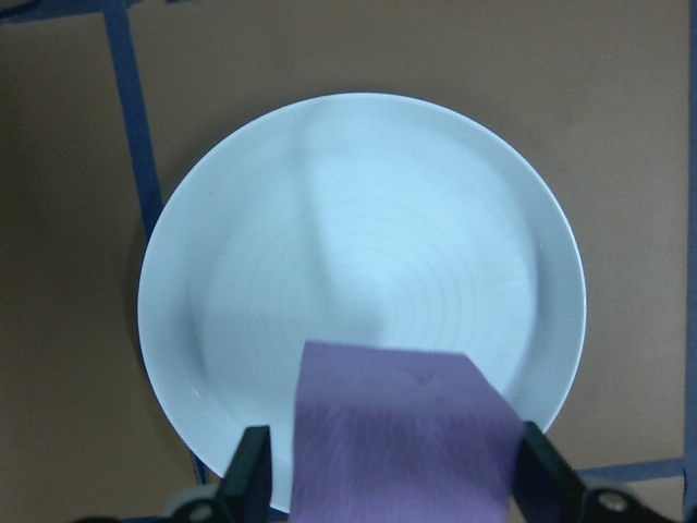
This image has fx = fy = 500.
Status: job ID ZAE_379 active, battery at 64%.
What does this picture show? A gripper with dark fingers holds a purple block over a pale, round plate on a brown surface marked with blue tape.
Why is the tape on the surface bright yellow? The tape is blue, not yellow.
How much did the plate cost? I can't tell from the photo.
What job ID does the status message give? The job ID is ZAE_379.
What's the depth to the purple block at 403,426? 138 mm
